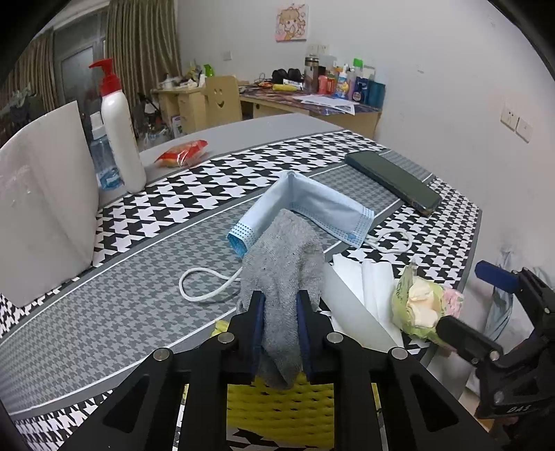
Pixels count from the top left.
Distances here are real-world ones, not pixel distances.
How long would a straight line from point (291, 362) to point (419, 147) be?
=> Just about 1133 millimetres.
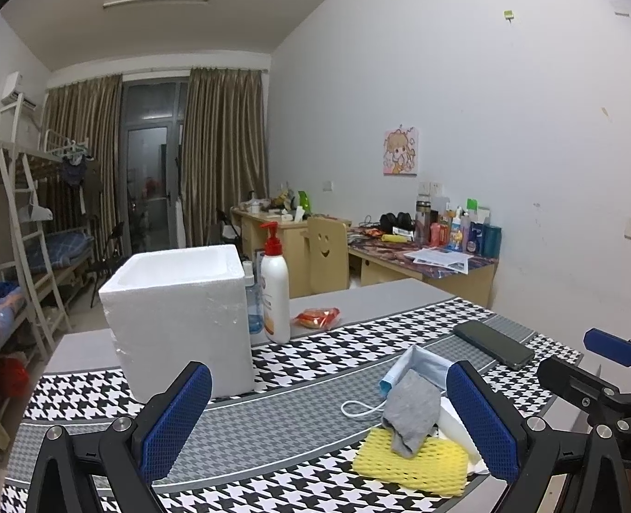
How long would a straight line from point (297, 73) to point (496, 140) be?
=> Just about 2565 millimetres.
